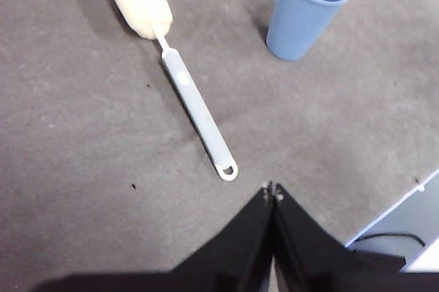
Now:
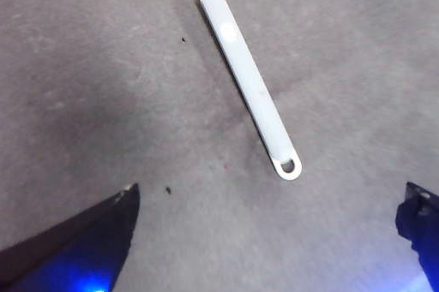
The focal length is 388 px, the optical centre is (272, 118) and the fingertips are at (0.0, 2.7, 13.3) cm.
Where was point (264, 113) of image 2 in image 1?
[208, 132]
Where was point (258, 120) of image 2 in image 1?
[204, 137]
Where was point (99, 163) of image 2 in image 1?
[81, 166]
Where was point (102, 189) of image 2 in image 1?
[82, 183]
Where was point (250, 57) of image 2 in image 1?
[199, 94]
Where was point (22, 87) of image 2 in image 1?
[23, 114]
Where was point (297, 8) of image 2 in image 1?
[235, 67]
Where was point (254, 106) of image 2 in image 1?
[201, 127]
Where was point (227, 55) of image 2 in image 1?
[182, 94]
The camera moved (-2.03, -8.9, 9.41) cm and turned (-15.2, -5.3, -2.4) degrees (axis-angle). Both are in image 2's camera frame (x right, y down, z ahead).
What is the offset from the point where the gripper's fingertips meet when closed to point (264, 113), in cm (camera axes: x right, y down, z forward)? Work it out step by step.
In image 1: (208, 132)
Lens distortion: small
Corrected for the turn = (208, 132) rotated by (15.2, 5.3, 2.4) degrees = (245, 26)
Parallax in y = 26 − 113 = -87 px
Pixels from centre = 26 − 118 = -92 px
Depth = (focal length × move down − pixels from centre × move ahead) ÷ parallax = (388 × (-8.9) − (-92) × 9.41) ÷ (-87) = (-3453.2 − (-865.72)) ÷ (-87) = -2587.48 ÷ (-87) = 29.7 cm
Right of the camera = (x − centre x) × depth ÷ focal length = (264 − 272) × 29.7 ÷ 388 = -0.6 cm
Down from the camera = (y − centre y) × depth ÷ focal length = (113 − 118) × 29.7 ÷ 388 = -0.4 cm
From the fingertips = (right, down, depth) − fingertips = (-0.6, -0.4, 29.7) − (0.0, 2.7, 13.3) = (-0.6, -3.1, 16.4) cm
Between the fingers? no
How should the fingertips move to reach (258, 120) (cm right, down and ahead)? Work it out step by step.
In image 1: (204, 137)
Lens distortion: small
Corrected for the turn = (204, 137) rotated by (15.2, 5.3, 2.4) degrees = (241, 31)
Parallax in y = 31 − 120 = -89 px
Pixels from centre = 31 − 118 = -87 px
Depth = (focal length × move down − pixels from centre × move ahead) ÷ parallax = (388 × (-8.9) − (-87) × 9.41) ÷ (-89) = (-3453.2 − (-818.67)) ÷ (-89) = -2634.53 ÷ (-89) = 29.6 cm
Right of the camera = (x − centre x) × depth ÷ focal length = (258 − 272) × 29.6 ÷ 388 = -1.1 cm
Down from the camera = (y − centre y) × depth ÷ focal length = (120 − 118) × 29.6 ÷ 388 = 0.2 cm
From the fingertips = (right, down, depth) − fingertips = (-1.1, 0.2, 29.6) − (0.0, 2.7, 13.3) = (-1.1, -2.5, 16.3) cm
Between the fingers? no
